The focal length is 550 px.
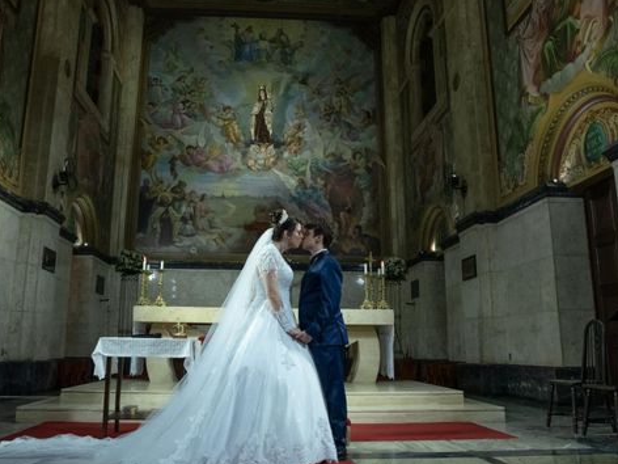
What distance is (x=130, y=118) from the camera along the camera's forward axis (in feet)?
51.9

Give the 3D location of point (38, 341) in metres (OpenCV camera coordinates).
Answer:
(-4.85, 1.96, 9.74)

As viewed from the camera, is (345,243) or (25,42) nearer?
(25,42)

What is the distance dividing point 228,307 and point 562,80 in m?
6.90

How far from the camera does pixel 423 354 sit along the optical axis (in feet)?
46.0

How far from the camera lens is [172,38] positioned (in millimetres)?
17111

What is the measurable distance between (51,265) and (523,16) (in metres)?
9.78

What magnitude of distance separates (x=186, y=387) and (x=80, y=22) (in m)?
11.1

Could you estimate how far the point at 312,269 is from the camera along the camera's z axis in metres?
4.29

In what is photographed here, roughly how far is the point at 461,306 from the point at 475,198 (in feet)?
7.28

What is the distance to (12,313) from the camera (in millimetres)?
9120

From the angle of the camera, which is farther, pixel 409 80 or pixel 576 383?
pixel 409 80

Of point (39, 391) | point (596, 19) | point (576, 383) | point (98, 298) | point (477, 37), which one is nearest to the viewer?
point (576, 383)

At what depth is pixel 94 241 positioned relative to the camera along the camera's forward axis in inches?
539

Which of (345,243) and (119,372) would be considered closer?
(119,372)

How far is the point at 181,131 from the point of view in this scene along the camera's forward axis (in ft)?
53.4

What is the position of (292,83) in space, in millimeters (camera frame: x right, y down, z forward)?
(-510, -4540, 17002)

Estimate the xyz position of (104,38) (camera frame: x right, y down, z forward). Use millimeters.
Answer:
(-5459, -5139, 14622)

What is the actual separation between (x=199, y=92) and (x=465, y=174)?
8.96 m

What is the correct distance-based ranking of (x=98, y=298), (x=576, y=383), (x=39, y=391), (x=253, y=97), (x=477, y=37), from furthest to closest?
(x=253, y=97) → (x=98, y=298) → (x=477, y=37) → (x=39, y=391) → (x=576, y=383)

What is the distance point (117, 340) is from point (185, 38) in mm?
13852

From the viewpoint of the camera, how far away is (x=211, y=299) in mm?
15067

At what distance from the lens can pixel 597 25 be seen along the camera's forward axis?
306 inches
